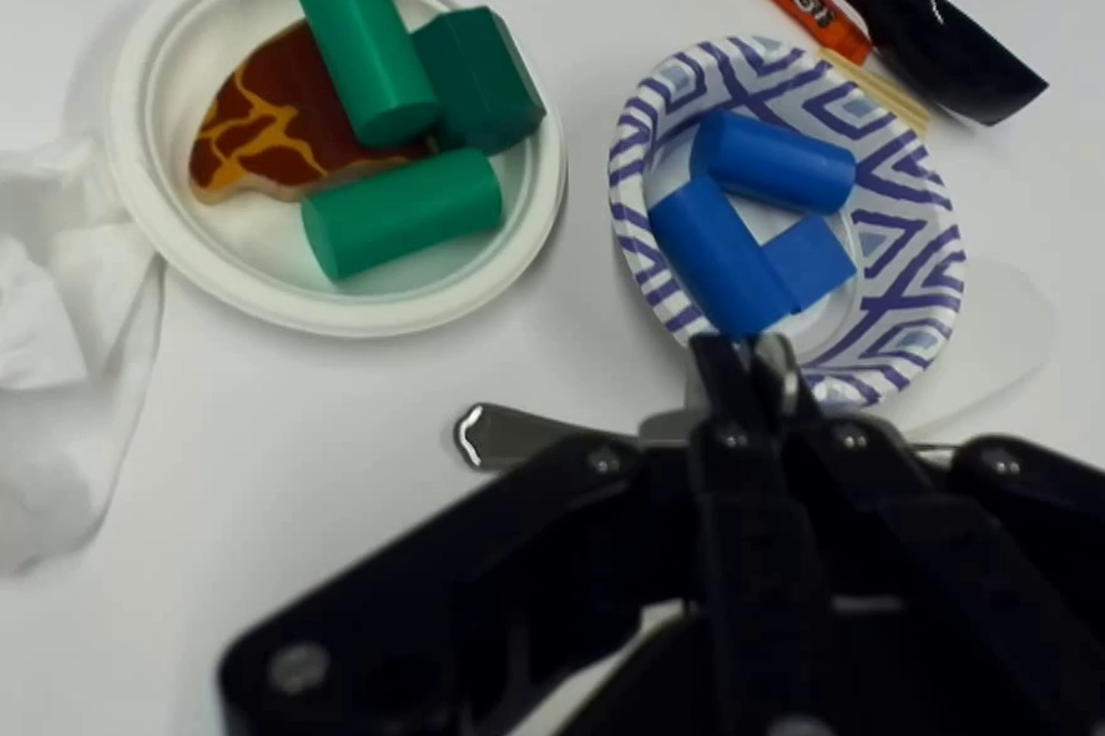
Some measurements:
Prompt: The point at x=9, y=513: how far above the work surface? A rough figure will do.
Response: 20 mm

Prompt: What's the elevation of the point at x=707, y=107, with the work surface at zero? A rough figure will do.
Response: 22 mm

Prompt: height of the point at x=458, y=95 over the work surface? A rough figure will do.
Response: 36 mm

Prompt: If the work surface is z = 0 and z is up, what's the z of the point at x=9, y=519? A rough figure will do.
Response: 19 mm

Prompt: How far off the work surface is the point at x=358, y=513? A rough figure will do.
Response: 0 mm

